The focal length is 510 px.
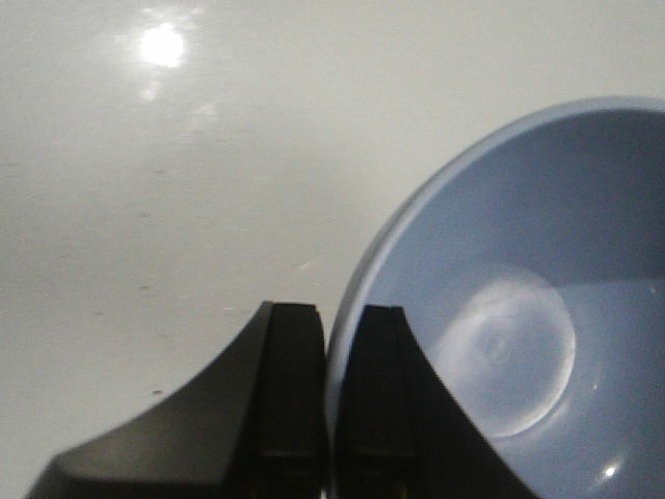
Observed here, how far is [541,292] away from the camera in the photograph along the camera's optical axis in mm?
162

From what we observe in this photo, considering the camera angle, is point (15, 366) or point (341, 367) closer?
point (341, 367)

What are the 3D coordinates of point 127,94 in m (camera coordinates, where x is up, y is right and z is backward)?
(0.070, -0.108, -0.270)

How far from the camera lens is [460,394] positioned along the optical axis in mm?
159

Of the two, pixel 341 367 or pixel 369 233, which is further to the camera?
pixel 369 233

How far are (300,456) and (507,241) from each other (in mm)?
102

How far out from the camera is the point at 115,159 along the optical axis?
0.264m

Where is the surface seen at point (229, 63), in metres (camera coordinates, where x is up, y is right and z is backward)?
(0.089, -0.057, -0.280)

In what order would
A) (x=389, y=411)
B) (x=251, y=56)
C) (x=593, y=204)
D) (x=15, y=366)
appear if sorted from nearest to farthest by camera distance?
1. (x=389, y=411)
2. (x=593, y=204)
3. (x=15, y=366)
4. (x=251, y=56)

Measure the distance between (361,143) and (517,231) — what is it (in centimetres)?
14.8

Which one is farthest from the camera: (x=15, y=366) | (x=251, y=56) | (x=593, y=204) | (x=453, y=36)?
(x=453, y=36)

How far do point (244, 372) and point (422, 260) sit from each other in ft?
0.233

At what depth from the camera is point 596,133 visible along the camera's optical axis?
0.132 metres

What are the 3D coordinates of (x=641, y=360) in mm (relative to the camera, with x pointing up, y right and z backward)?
(-42, 96, -160)

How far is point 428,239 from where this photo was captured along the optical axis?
5.52 inches

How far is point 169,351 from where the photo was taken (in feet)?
0.839

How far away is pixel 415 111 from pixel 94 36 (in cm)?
17.9

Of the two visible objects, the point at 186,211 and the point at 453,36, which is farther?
the point at 453,36

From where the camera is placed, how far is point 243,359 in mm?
90

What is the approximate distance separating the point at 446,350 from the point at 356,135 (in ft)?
0.518

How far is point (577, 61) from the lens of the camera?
12.36 inches

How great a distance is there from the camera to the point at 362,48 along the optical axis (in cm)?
29.4

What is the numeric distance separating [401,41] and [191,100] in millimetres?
125
